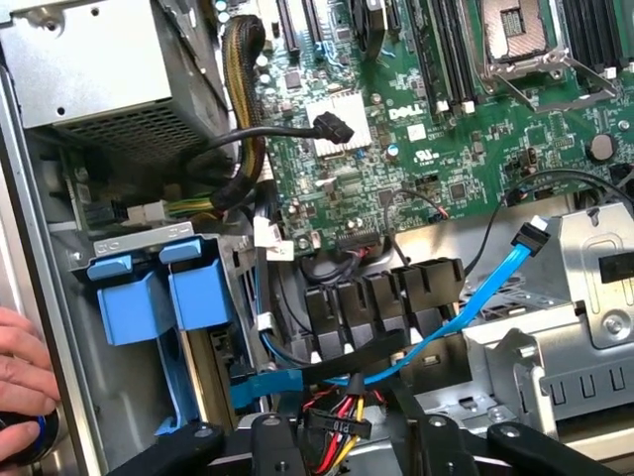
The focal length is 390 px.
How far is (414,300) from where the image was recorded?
24.0cm

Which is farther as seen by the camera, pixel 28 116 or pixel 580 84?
pixel 580 84

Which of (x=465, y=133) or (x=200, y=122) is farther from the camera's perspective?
(x=465, y=133)

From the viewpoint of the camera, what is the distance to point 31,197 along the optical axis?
0.521 feet

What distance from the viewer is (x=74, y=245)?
17.9 centimetres

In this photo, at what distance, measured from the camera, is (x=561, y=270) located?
24.1 cm

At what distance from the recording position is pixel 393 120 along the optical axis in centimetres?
31.3

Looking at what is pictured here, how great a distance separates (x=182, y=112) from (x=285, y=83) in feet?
0.488

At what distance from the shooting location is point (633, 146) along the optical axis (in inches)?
12.61

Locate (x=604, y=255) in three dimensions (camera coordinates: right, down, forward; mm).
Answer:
(177, 8, 236)

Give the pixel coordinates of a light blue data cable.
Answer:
(469, 308)

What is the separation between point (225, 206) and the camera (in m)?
0.248

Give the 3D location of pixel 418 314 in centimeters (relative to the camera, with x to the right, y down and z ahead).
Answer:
(6.3, 4.5, 24.0)

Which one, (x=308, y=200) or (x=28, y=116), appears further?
(x=308, y=200)

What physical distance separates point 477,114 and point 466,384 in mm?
210

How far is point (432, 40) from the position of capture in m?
0.283

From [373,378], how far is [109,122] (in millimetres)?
183

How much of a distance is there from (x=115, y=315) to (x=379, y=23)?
0.225m
